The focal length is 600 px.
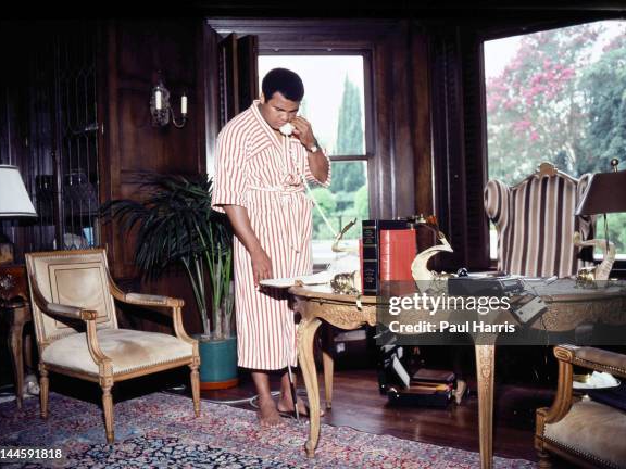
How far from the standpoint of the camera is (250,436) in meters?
2.73

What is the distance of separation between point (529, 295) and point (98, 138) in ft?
9.27

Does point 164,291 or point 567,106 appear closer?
point 164,291

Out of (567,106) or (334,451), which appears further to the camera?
(567,106)

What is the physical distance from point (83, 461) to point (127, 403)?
86cm

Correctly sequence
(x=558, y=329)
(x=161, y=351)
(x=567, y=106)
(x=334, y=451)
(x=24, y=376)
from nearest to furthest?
(x=558, y=329)
(x=334, y=451)
(x=161, y=351)
(x=24, y=376)
(x=567, y=106)

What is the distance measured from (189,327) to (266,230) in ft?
5.21

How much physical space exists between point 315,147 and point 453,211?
1516mm

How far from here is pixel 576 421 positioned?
5.77 feet

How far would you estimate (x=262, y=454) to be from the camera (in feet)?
8.22

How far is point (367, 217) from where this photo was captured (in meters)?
4.56

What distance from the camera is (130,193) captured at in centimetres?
385

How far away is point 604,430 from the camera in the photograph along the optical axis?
1638 mm

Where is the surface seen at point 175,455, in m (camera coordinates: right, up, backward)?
(-0.58, -0.93, -2.51)

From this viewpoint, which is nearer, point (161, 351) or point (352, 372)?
point (161, 351)

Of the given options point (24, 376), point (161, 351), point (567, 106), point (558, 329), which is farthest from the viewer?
point (567, 106)

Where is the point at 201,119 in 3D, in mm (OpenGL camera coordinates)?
(-785, 808, -4211)

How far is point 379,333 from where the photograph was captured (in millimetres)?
3435

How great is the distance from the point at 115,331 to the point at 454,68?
275 centimetres

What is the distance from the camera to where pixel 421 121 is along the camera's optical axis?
4.21 metres

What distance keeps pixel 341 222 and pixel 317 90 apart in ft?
7.21

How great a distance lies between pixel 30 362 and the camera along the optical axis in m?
3.74

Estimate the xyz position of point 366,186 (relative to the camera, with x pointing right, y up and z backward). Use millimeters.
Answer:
(400, 360, -4439)
